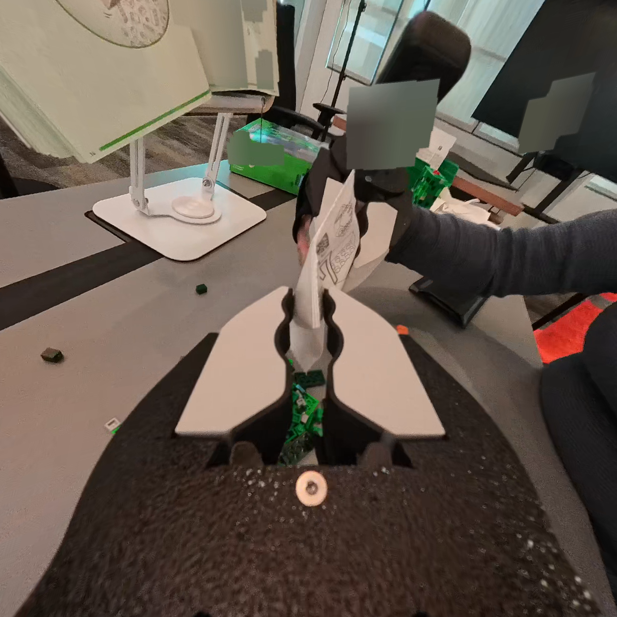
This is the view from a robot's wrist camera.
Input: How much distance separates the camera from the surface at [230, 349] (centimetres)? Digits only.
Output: 8.7
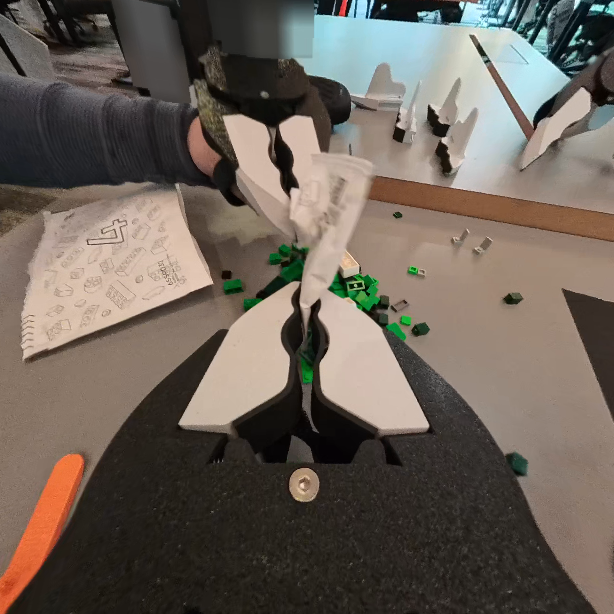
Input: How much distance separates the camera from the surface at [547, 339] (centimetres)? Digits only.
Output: 21.9
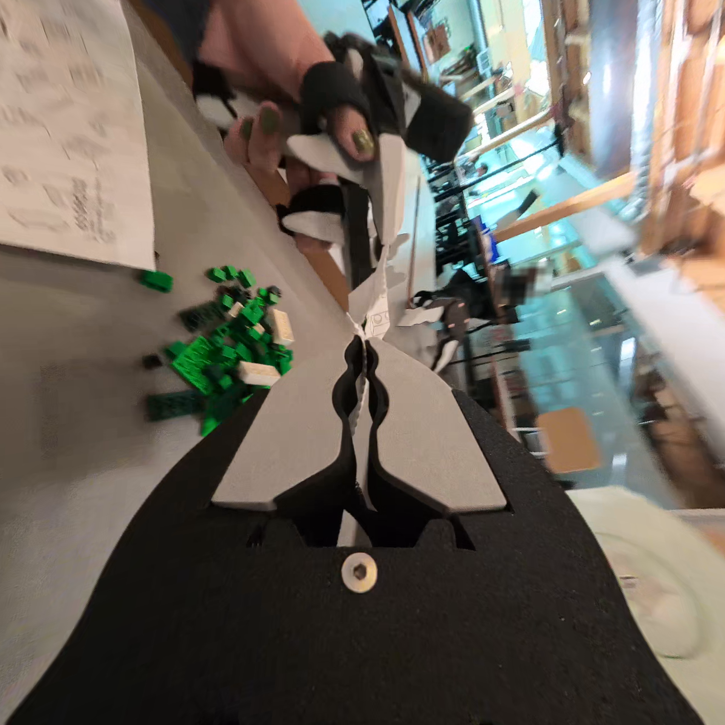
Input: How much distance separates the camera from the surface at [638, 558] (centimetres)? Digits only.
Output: 24.9
